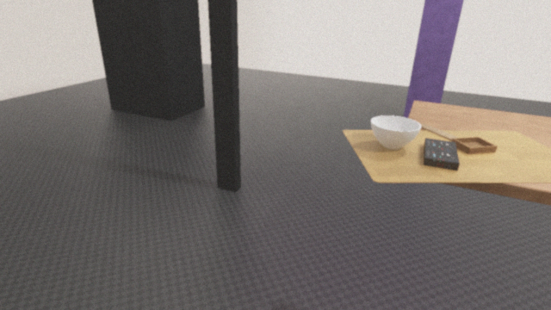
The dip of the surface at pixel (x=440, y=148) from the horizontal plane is 0 degrees.
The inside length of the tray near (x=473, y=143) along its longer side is 6.5 centimeters.
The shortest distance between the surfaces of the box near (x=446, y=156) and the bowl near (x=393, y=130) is 2.7 centimeters.
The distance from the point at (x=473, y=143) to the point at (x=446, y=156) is 16.7 centimeters.
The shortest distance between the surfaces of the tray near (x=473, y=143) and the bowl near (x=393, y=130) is 10.1 centimeters.
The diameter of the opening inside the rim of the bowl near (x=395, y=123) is 10.8 centimeters.
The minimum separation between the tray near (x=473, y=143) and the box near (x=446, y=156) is 1.3 centimeters.
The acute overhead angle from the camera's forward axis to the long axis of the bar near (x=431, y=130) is 24 degrees.
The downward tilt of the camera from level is 24 degrees.
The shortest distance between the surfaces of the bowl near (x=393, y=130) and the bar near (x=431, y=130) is 11.8 centimeters.
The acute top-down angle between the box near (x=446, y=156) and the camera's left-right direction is 68 degrees.
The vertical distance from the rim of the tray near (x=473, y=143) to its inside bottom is 1.2 centimeters.
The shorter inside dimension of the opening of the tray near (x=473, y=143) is 5.3 centimeters.
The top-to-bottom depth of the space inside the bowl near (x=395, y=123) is 5.5 centimeters.
